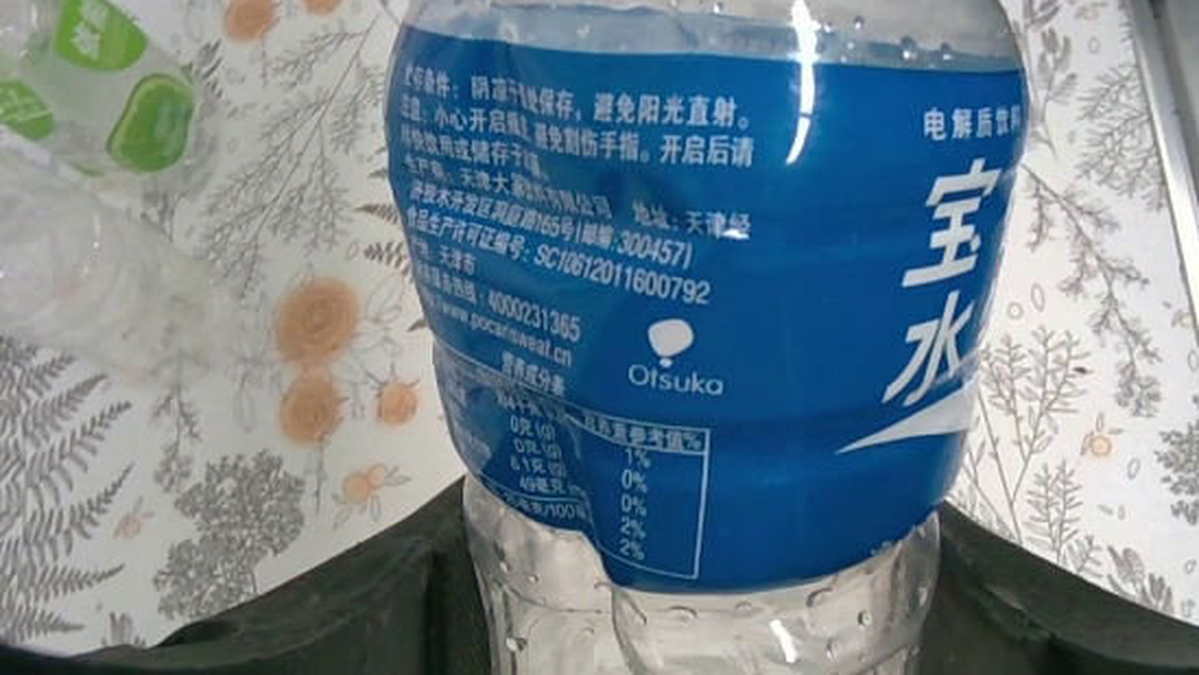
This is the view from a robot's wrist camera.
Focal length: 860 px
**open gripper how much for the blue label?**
I'd say 5.2 cm.

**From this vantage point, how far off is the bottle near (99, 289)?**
I'd estimate 31.1 cm.

